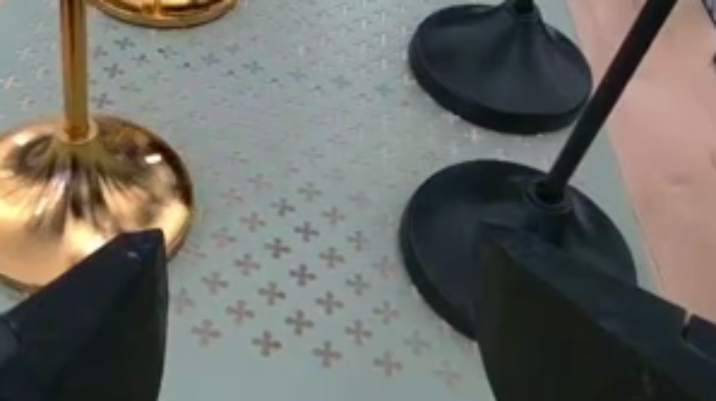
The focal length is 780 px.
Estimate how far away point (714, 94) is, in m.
0.57
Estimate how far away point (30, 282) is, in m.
0.20
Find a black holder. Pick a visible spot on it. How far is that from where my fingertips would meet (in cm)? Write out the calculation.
Where the fingertips would meet: pixel (326, 260), depth ≈ 11.0 cm
Black holder: pixel (496, 61), depth ≈ 28.5 cm
Forward = object depth - fingertip depth = 28.5 - 11.0 = 17.5 cm
Right of the fingertips ≈ 7.9 cm
Down from the fingertips ≈ -4.2 cm
Distance = √(forward² + right² + down²) = √(17.5² + 7.9² + (-4.2)²) = 19.7 cm
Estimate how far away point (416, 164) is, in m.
0.26
